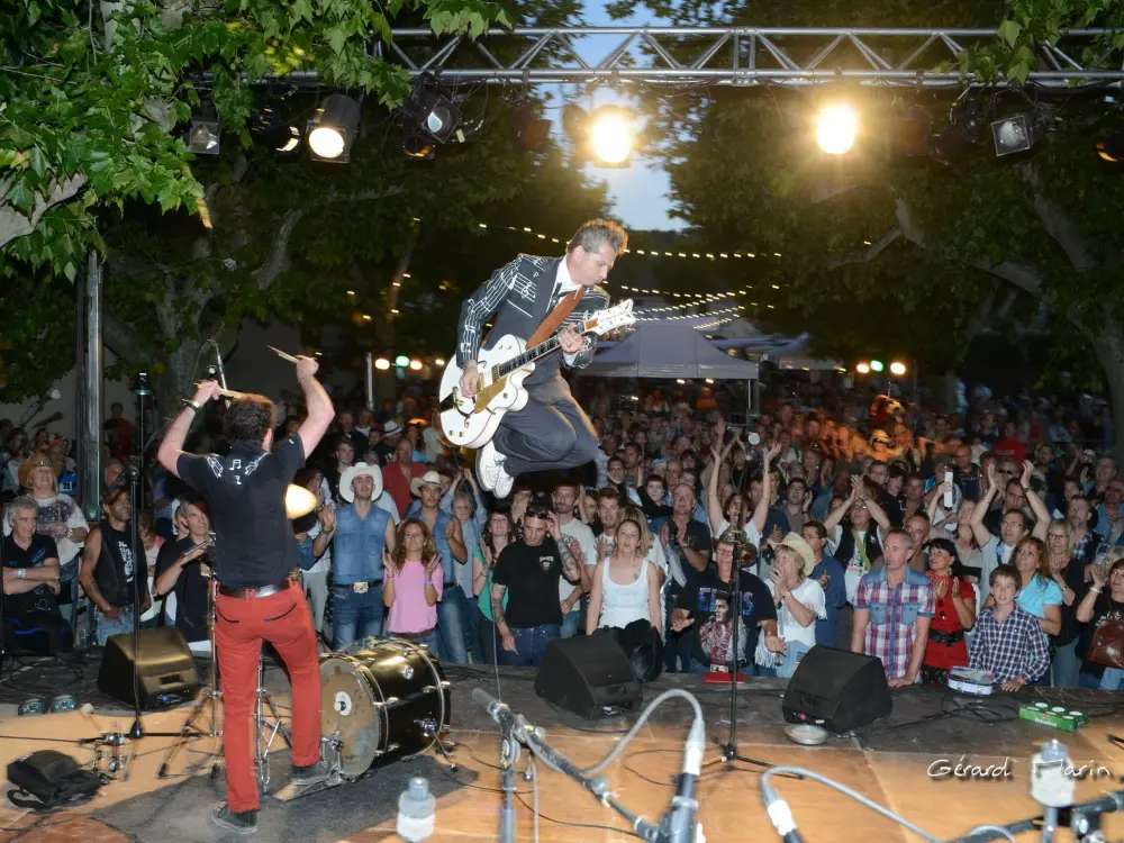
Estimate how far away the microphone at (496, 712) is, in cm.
343.8
